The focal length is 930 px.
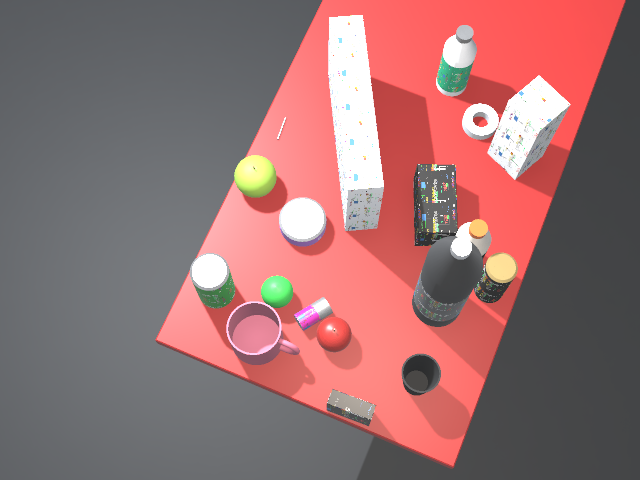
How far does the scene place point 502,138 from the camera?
1.661 metres

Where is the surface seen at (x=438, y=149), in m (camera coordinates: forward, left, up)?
(1.753, -0.222, 0.170)

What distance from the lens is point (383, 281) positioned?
166.9 cm

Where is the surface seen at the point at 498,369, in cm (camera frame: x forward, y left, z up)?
(250.5, -47.9, -34.7)

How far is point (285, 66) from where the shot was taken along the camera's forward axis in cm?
280.6

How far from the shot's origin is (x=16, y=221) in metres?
2.644

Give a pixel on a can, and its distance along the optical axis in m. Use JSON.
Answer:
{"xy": [212, 280], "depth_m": 1.542}

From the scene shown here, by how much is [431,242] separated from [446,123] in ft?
0.819

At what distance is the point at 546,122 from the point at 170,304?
1.342 metres

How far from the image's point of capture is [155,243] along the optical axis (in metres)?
2.622

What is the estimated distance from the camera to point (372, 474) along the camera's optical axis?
2415 mm

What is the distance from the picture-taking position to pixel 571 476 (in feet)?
7.919

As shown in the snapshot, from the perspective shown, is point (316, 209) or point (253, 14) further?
point (253, 14)

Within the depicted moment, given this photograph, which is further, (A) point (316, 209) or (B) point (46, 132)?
(B) point (46, 132)

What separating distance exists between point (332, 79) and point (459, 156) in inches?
11.09

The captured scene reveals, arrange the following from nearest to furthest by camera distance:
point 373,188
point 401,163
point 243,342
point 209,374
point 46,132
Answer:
point 373,188 < point 243,342 < point 401,163 < point 209,374 < point 46,132

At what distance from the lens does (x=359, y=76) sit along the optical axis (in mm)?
1579

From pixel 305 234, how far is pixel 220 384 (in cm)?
95.1
